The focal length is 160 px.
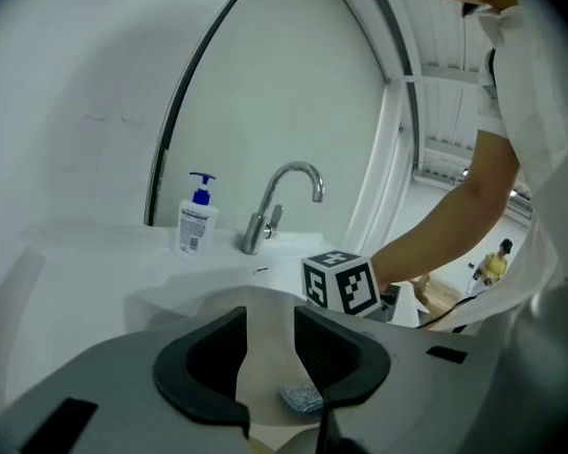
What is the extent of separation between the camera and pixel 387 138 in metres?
1.291

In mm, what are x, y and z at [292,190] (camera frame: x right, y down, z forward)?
(40, -169, 730)

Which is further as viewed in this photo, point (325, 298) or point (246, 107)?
point (246, 107)

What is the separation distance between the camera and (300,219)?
853mm

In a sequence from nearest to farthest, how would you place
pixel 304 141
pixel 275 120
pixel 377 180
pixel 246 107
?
1. pixel 246 107
2. pixel 275 120
3. pixel 304 141
4. pixel 377 180

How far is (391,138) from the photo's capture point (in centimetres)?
127.3

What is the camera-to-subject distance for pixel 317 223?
0.998 metres

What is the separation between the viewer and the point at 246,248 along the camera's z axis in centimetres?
41.1

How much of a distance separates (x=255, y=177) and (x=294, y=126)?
29.1 centimetres

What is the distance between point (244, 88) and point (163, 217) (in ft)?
1.586

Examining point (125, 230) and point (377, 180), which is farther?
point (377, 180)

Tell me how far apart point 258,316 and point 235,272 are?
0.122 metres

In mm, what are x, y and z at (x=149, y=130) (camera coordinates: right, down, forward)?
(-240, -180, 201)

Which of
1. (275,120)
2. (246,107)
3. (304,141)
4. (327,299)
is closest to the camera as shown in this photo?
(327,299)

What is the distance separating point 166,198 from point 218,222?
0.616 feet

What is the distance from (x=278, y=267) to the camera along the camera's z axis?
0.453m

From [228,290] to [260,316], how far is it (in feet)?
0.343

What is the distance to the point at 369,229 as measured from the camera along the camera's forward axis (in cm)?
152.1

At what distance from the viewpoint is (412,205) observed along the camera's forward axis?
2.848 meters

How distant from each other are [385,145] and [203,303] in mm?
1793

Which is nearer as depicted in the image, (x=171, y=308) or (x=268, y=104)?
(x=171, y=308)

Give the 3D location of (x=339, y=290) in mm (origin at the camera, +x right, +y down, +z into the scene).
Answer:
(61, 68, 162)

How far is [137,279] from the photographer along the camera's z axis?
0.187m
